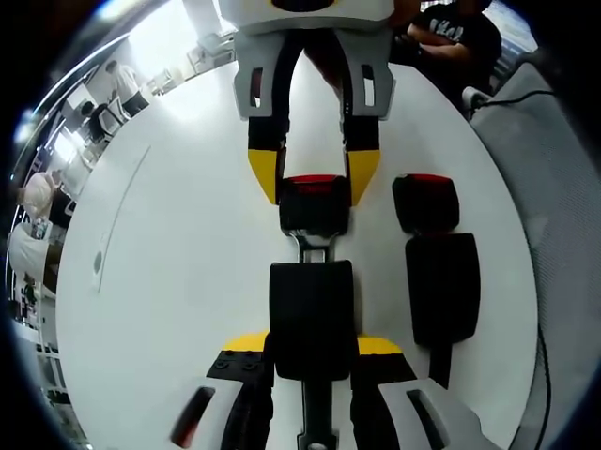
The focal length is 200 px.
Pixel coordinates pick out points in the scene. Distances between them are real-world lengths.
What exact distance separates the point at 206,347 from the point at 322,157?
196 millimetres

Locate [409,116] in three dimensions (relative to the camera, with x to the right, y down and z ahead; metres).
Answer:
(0.128, -0.153, 0.192)

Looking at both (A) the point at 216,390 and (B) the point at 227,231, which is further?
(B) the point at 227,231

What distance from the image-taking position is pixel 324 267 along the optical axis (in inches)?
4.32

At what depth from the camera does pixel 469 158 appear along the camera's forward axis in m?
0.16

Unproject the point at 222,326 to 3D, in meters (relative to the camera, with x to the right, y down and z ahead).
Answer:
(-0.066, 0.068, 0.132)

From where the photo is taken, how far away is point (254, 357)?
7.4cm

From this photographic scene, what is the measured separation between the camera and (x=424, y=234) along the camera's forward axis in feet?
0.38

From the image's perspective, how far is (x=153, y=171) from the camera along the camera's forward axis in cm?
21.9

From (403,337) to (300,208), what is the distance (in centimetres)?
11.5

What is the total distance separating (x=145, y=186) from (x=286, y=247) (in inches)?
9.68

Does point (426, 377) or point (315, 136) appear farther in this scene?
point (315, 136)

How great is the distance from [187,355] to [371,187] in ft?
0.71

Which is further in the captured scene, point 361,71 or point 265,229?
point 265,229

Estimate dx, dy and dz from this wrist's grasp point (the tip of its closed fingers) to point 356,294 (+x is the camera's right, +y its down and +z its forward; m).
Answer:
(0.029, -0.020, 0.014)

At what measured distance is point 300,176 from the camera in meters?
0.14

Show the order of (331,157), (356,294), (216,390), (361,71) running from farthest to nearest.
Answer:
1. (331,157)
2. (356,294)
3. (361,71)
4. (216,390)

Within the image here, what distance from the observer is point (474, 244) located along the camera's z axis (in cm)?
10.0

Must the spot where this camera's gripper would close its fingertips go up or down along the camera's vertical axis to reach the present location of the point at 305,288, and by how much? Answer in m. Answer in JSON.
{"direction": "up", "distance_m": 0.031}

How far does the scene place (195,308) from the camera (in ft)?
0.46

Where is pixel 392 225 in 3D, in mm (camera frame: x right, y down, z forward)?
(65, -10, 145)

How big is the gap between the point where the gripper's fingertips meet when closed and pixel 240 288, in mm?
64

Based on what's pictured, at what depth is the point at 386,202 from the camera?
0.501ft

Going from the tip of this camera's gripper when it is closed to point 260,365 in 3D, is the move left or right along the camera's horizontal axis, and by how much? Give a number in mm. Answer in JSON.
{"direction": "left", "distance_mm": 23}

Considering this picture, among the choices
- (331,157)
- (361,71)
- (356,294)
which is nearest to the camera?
(361,71)

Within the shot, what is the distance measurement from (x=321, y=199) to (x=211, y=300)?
0.12 meters

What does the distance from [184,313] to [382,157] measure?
23.1 cm
